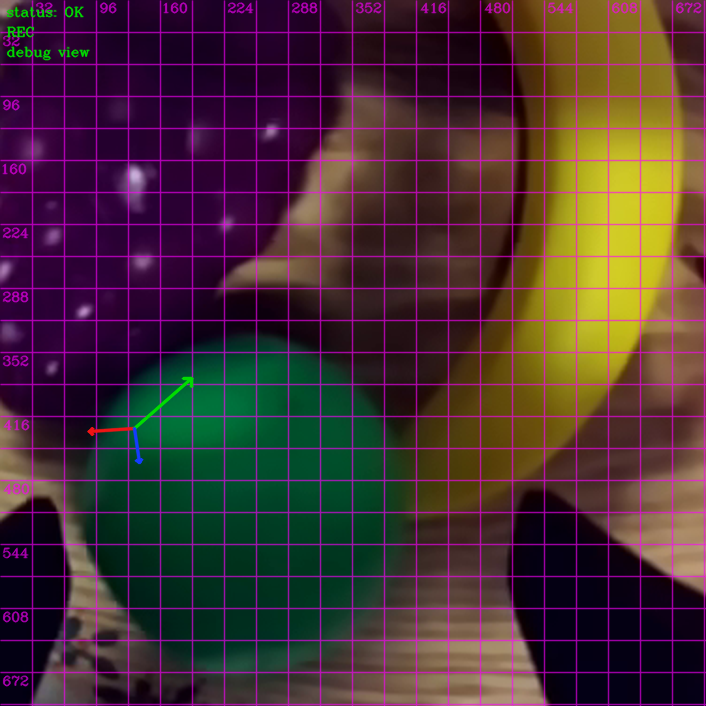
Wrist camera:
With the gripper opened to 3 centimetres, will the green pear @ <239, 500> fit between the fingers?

no

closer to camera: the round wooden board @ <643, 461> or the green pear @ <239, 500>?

the green pear

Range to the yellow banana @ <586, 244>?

about 12.3 centimetres

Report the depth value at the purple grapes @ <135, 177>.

about 11.4 centimetres

